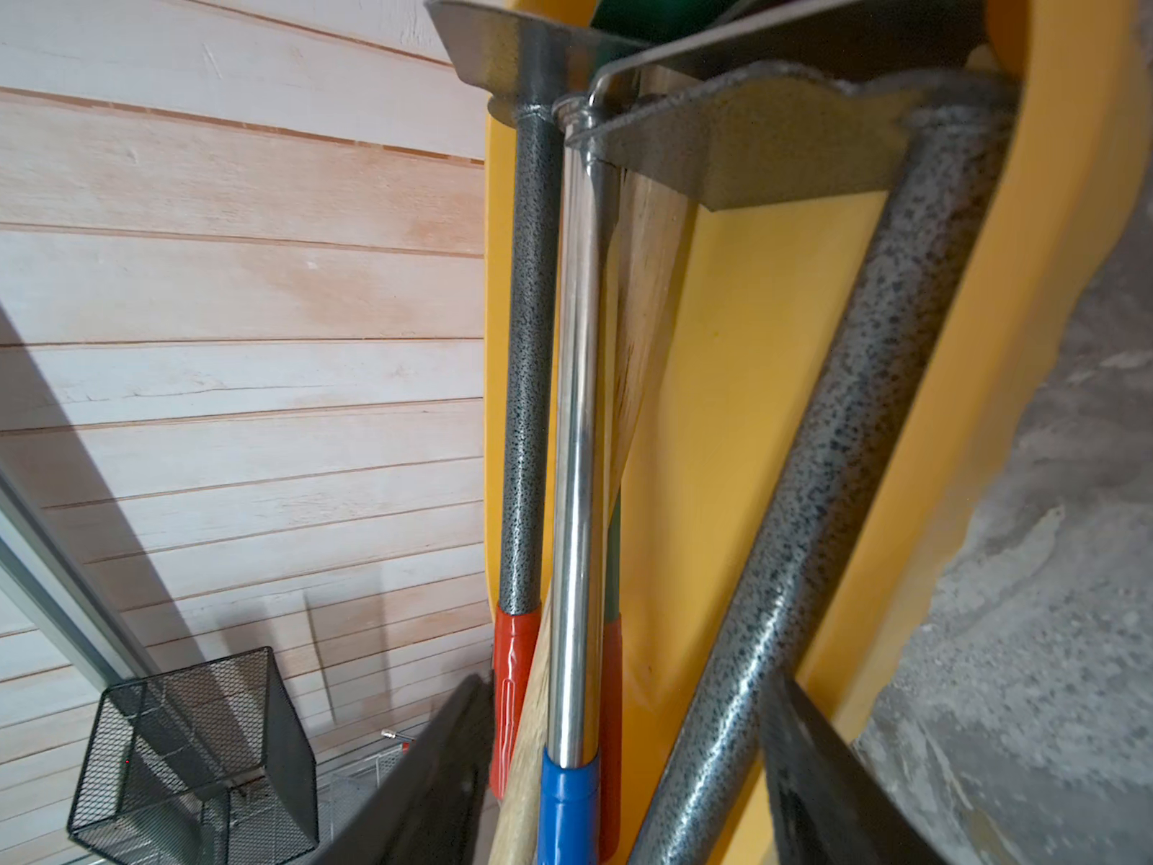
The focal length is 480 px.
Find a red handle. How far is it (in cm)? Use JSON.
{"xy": [514, 628], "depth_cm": 25.5}
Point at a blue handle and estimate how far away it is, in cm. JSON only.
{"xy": [567, 833], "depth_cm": 19.8}
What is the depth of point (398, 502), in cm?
52.3
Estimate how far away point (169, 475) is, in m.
0.40
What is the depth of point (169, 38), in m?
0.26
